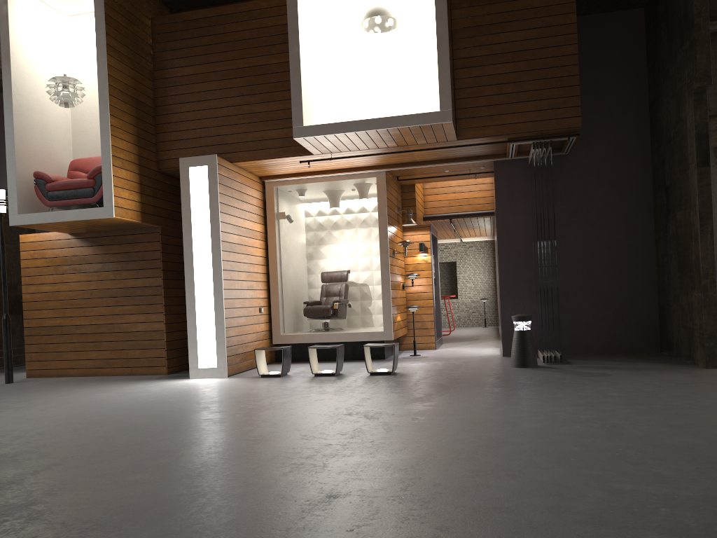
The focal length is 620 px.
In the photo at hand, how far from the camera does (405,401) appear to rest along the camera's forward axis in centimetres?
590

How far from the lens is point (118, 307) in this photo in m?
9.44

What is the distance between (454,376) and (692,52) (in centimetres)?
464

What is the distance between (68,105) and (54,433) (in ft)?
17.7

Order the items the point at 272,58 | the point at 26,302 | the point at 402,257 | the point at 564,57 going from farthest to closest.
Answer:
1. the point at 402,257
2. the point at 26,302
3. the point at 272,58
4. the point at 564,57

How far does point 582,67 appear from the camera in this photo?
9.31 metres

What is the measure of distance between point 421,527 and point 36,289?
8.95 metres

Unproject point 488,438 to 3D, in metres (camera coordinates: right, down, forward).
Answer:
(0.89, 0.95, 4.25)

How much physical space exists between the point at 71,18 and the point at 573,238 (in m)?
8.43

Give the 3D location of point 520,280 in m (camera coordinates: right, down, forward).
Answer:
(2.49, -0.30, 9.53)

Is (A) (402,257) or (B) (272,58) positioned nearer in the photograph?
(B) (272,58)

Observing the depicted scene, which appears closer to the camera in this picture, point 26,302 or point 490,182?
point 26,302

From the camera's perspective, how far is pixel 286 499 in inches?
123

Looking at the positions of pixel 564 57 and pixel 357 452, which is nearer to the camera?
pixel 357 452

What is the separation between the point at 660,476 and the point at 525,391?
297cm

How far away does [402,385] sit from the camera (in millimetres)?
6983

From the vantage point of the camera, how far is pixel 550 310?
28.0 ft

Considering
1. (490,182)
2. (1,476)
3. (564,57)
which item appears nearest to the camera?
(1,476)

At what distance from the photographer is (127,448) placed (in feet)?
14.6

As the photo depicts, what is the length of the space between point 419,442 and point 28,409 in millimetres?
4536

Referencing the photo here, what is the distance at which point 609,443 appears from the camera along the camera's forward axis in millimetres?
3944

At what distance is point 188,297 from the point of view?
28.4ft

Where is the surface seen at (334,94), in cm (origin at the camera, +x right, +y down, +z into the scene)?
(-37, -315, 949)
